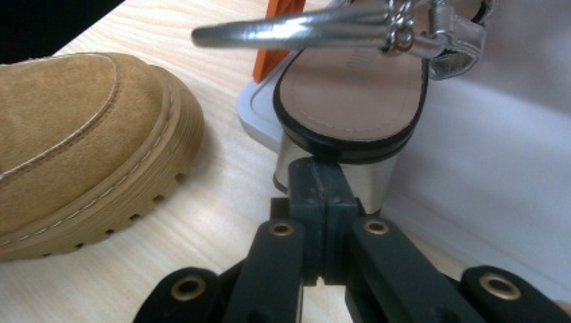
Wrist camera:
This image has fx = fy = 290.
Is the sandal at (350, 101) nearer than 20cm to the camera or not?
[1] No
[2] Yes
2

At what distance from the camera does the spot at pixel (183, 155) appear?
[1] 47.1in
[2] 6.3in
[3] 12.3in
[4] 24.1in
2

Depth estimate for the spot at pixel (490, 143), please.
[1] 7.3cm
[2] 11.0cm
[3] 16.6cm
3

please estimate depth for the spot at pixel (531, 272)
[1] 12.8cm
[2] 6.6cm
1

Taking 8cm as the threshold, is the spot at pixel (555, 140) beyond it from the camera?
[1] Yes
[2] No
1

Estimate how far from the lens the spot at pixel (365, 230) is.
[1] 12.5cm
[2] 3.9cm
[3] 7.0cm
3

